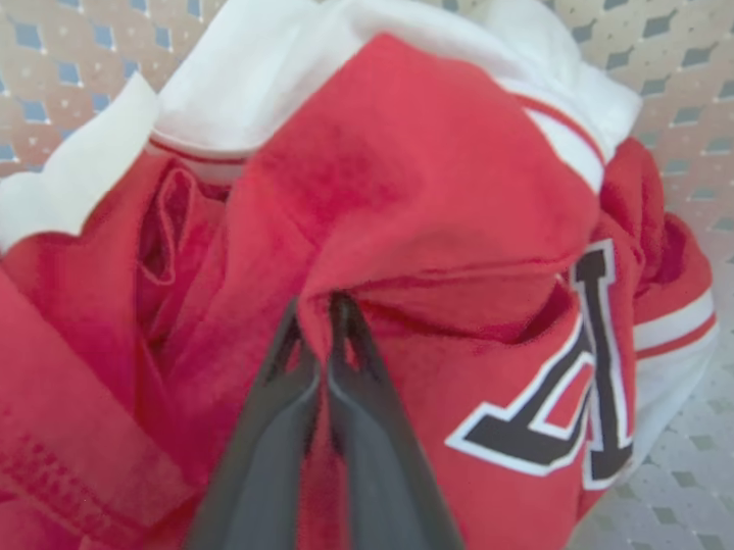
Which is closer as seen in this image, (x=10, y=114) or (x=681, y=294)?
(x=10, y=114)

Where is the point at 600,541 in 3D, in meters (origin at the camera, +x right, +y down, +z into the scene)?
(0.072, 0.082, 0.158)

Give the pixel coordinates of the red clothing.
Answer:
(429,194)

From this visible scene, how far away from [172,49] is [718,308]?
0.176 meters

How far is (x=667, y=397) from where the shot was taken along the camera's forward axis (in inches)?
6.18

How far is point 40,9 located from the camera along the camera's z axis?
0.089m

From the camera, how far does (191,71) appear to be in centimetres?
13.9

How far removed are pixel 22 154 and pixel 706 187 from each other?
173 mm

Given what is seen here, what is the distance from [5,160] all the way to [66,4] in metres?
0.037

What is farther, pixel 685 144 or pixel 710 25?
pixel 685 144

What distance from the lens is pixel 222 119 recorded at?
0.137 metres

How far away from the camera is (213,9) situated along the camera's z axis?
130 mm

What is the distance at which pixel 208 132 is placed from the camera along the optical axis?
0.137 meters

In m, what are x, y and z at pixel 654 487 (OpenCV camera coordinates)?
(0.085, 0.063, 0.155)

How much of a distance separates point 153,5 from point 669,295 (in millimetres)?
153

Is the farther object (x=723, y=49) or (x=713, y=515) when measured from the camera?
(x=713, y=515)

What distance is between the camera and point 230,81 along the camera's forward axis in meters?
0.136

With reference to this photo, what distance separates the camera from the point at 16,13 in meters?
0.085
